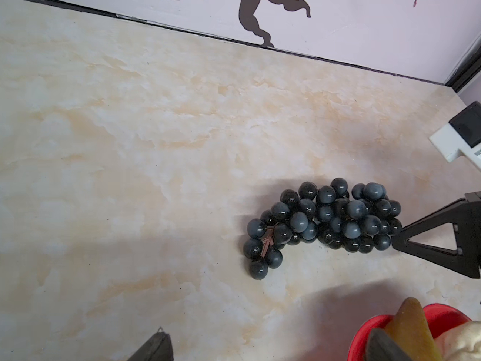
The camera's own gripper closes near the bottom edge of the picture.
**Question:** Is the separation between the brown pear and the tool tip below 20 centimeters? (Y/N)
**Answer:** Y

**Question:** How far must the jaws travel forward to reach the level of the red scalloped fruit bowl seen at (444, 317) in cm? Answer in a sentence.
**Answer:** Along where the gripper points, the separation between its tips and the red scalloped fruit bowl is 9.7 centimeters.

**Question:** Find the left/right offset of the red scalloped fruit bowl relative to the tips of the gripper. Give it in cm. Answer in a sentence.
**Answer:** Laterally, the red scalloped fruit bowl lies away from the gripper tips by 16.4 centimeters to the right.

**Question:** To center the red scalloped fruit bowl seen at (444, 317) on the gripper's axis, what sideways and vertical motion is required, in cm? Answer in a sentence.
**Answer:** Move the gripper 16.4 centimeters to the right and 10.1 centimeters down.

